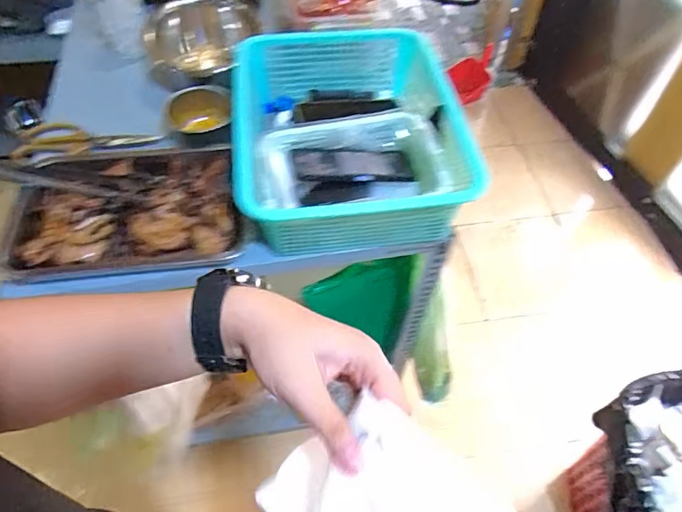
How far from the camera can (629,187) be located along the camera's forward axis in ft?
6.634

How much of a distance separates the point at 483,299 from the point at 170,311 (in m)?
1.443

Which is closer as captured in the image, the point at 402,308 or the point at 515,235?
the point at 402,308

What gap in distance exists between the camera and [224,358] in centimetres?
32.3

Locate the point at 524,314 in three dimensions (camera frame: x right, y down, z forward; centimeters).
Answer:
(60.2, 19.2, 161.1)

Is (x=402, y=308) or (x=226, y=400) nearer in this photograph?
(x=402, y=308)

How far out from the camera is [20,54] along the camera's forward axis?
63.47 inches

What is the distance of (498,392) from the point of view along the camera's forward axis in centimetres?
143.8

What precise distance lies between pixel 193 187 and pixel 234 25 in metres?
0.341

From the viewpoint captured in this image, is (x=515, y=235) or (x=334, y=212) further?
(x=515, y=235)

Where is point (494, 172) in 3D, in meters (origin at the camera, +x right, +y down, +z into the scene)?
(0.611, -0.332, 1.949)

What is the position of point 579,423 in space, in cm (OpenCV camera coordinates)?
(67.0, 47.0, 137.4)

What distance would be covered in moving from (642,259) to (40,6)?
7.130ft

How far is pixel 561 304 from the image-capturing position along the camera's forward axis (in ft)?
5.342

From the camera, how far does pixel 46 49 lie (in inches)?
64.30

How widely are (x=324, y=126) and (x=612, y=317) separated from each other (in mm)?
1333

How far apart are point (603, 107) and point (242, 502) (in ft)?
6.427

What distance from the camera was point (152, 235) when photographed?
25.65 inches

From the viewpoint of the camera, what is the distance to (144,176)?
2.216ft

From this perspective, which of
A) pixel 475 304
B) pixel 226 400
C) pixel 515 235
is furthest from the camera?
pixel 515 235

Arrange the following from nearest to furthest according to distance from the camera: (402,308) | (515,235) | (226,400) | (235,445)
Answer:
(402,308), (226,400), (235,445), (515,235)

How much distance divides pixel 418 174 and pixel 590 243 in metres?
1.368

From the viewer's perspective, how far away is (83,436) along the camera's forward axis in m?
0.784
